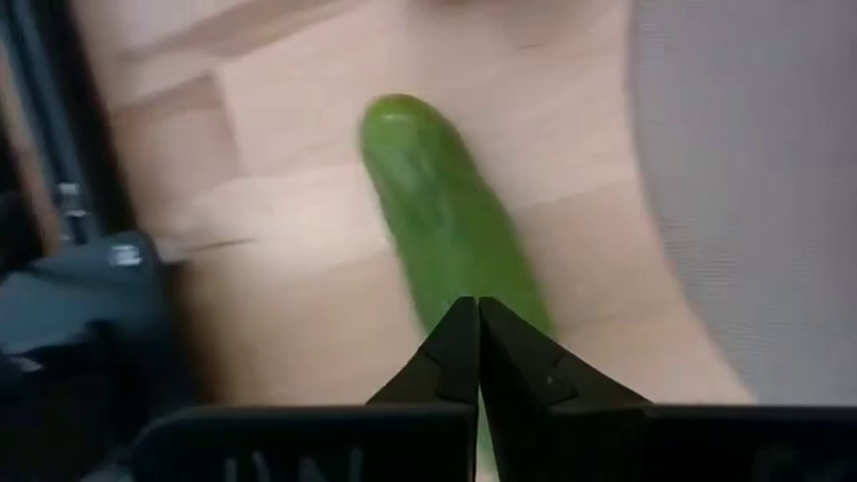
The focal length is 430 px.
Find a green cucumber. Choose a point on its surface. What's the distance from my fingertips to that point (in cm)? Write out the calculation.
Where the fingertips would meet: pixel (472, 320), depth ≈ 11.0 cm
Green cucumber: pixel (462, 259), depth ≈ 14.0 cm
Forward = object depth - fingertip depth = 14.0 - 11.0 = 3.0 cm
Right of the fingertips ≈ 0.0 cm
Down from the fingertips ≈ -1.4 cm
Total distance = √(forward² + right² + down²) = √(3.0² + 0.0² + (-1.4)²) = 3.3 cm
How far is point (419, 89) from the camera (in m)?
0.157
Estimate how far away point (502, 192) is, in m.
0.157
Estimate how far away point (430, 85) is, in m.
0.156
